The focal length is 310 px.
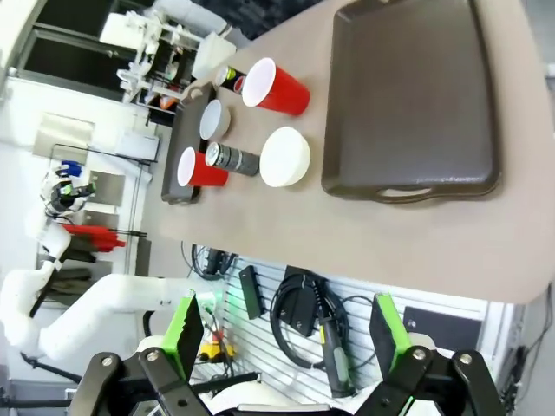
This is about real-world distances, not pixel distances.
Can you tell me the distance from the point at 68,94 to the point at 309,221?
12.600ft

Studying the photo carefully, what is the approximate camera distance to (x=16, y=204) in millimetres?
2717

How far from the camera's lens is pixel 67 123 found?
3032 millimetres

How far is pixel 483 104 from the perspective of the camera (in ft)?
1.10

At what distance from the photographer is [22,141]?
2.68 m

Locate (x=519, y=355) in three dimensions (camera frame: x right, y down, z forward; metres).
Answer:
(0.731, 0.433, 0.699)

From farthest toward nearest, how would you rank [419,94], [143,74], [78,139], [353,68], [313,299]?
[78,139]
[143,74]
[313,299]
[353,68]
[419,94]

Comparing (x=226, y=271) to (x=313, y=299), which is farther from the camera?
(x=226, y=271)

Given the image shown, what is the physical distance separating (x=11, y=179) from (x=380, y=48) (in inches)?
154.56

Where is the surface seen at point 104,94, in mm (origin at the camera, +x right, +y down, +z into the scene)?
(-2182, -1477, 3257)

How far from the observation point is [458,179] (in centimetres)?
36.1

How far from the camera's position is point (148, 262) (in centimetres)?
403.2

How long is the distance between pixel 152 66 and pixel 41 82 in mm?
1675

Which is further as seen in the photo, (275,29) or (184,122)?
(184,122)

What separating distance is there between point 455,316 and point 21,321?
3.502 feet

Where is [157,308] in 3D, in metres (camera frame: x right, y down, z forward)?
(-0.407, 0.305, 0.946)

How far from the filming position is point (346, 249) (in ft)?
1.61

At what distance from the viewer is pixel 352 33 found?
522 mm

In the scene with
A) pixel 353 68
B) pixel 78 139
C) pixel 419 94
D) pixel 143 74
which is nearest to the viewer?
pixel 419 94

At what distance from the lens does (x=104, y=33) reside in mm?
2363

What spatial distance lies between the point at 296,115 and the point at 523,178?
1.461ft

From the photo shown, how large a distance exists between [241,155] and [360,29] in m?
0.35

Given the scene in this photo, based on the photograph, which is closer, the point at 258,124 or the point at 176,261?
the point at 258,124
